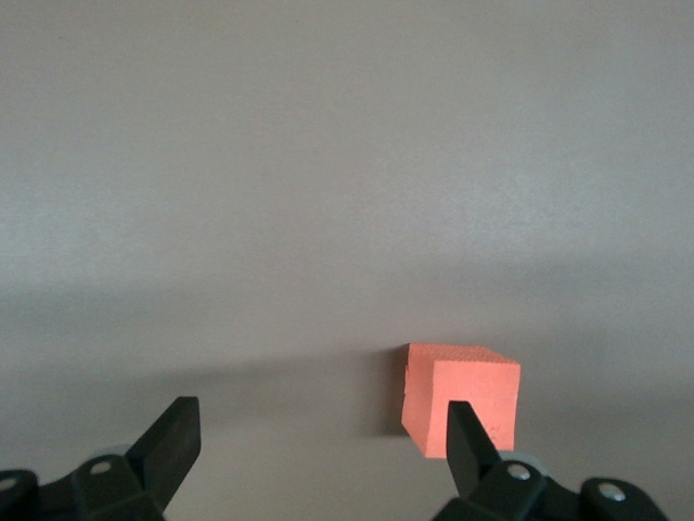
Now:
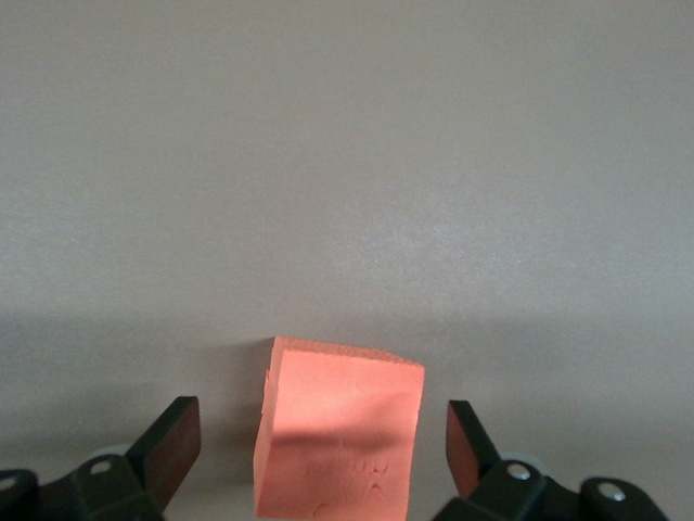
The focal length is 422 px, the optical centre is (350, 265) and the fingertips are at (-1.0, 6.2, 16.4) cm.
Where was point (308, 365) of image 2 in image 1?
[449, 369]
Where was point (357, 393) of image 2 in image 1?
[479, 383]
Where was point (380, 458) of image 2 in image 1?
[495, 421]
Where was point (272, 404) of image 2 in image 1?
[425, 392]
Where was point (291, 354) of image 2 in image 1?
[439, 363]
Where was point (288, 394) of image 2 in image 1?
[438, 387]
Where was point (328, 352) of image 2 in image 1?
[457, 358]
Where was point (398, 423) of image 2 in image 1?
[505, 400]
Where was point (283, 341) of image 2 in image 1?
[419, 347]
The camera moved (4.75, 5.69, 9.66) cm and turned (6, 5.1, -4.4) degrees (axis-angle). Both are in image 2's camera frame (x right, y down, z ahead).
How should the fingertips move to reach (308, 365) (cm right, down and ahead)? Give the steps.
Match in image 1: (449, 369)
Lens distortion: small
Without the rotation = (449, 369) rotated by (-6, -5.1, 4.4) degrees = (403, 421)
Parallax in x = 403 - 308 = 95 px
Pixels from centre = 403 - 350 = 53 px
Depth = (focal length * move right - pixels from centre * move ahead) / parallax = (422 * 4.75 - 53 * 9.66) / 95 = (2004.5 - 511.98) / 95 = 1492.52 / 95 = 15.7 cm
Right of the camera = (x - centre x) * depth / focal length = (308 - 350) * 15.7 / 422 = -1.6 cm
Down from the camera = (y - centre y) * depth / focal length = (365 - 265) * 15.7 / 422 = 3.7 cm
Offset = (right, down, depth) - fingertips = (-1.6, 3.7, 15.7) - (-1.0, 6.2, 16.4) = (-0.6, -2.5, -0.7) cm
Would the fingertips close on that exact spot? no
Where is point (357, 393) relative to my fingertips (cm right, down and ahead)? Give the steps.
Match in image 1: (479, 383)
Lens distortion: small
Without the rotation = (479, 383) rotated by (-6, -5.1, 4.4) degrees = (432, 437)
Parallax in x = 432 - 357 = 75 px
Pixels from centre = 432 - 350 = 82 px
Depth = (focal length * move right - pixels from centre * move ahead) / parallax = (422 * 4.75 - 82 * 9.66) / 75 = (2004.5 - 792.12) / 75 = 1212.38 / 75 = 16.2 cm
Right of the camera = (x - centre x) * depth / focal length = (357 - 350) * 16.2 / 422 = 0.3 cm
Down from the camera = (y - centre y) * depth / focal length = (393 - 265) * 16.2 / 422 = 4.9 cm
Offset = (right, down, depth) - fingertips = (0.3, 4.9, 16.2) - (-1.0, 6.2, 16.4) = (1.3, -1.3, -0.2) cm
Would the fingertips close on that exact spot? maybe
